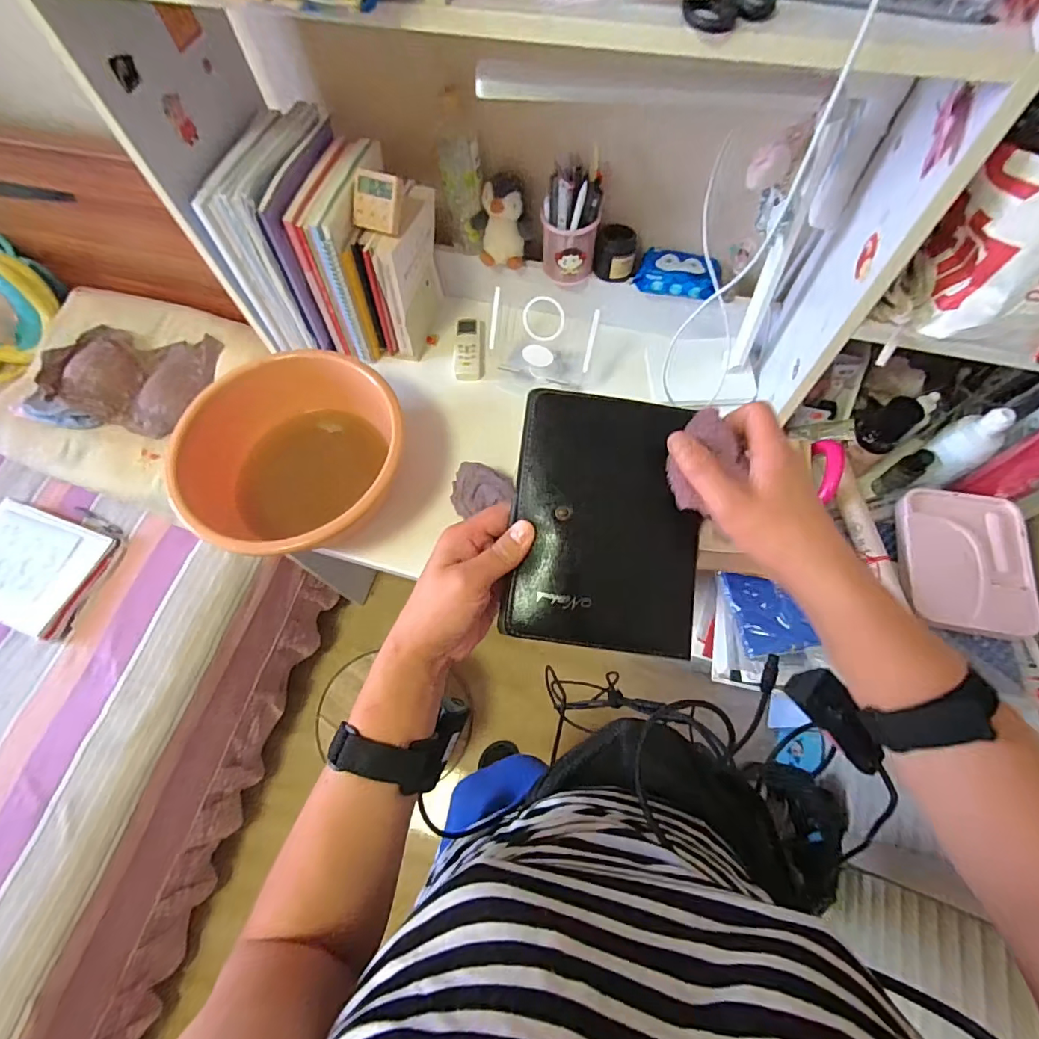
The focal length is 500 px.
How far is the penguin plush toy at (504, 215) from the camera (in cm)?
78.0
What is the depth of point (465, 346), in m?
0.85
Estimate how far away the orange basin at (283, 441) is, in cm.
72.2
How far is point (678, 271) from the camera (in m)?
0.75
